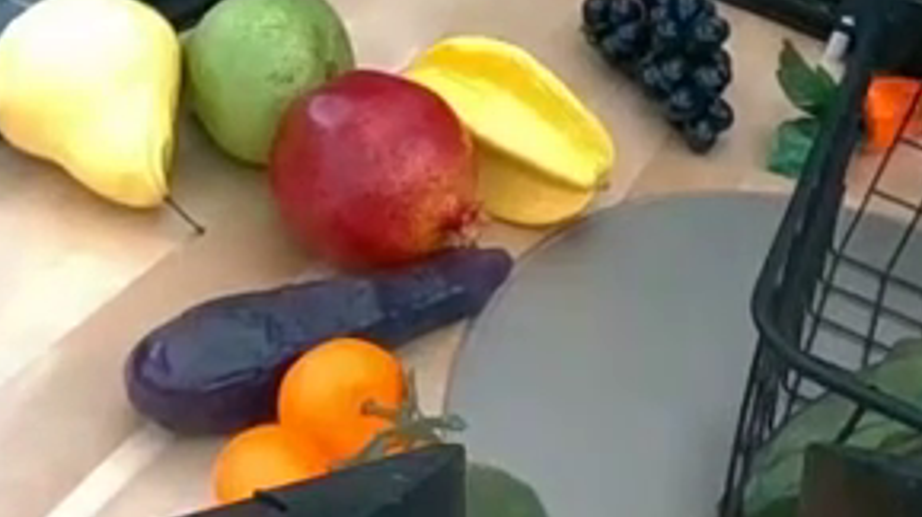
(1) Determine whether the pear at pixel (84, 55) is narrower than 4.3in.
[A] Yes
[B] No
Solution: A
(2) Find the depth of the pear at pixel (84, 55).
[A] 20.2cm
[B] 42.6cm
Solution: B
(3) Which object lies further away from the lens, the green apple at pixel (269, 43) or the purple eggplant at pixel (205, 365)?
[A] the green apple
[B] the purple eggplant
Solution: A
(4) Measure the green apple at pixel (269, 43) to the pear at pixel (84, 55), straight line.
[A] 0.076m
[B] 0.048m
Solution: A
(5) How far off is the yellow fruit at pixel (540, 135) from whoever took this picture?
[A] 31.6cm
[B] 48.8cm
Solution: B
